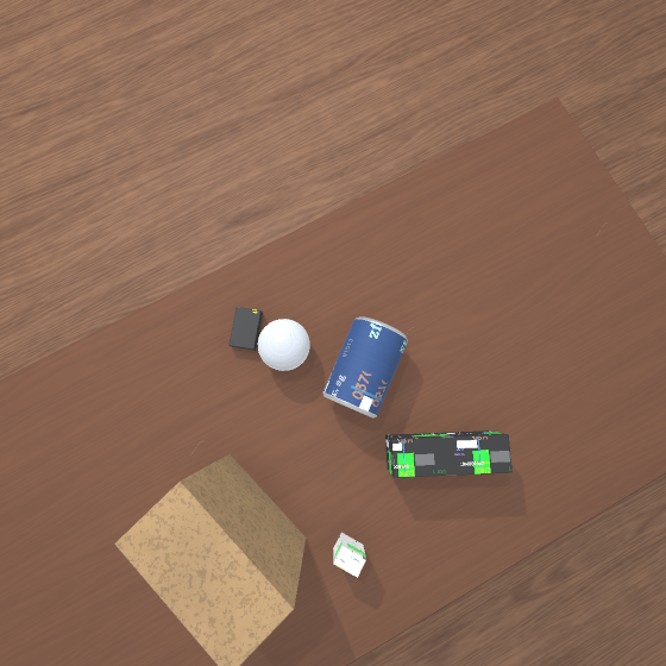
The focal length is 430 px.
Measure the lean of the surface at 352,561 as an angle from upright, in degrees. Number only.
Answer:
89
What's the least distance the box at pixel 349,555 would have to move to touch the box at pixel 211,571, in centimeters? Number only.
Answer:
4
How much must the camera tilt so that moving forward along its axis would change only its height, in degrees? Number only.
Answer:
9
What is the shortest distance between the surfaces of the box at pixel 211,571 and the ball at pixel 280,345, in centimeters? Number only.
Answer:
12
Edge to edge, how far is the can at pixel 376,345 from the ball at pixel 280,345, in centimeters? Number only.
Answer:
4
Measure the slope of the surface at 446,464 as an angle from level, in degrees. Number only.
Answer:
0
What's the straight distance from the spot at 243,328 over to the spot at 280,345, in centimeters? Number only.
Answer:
8
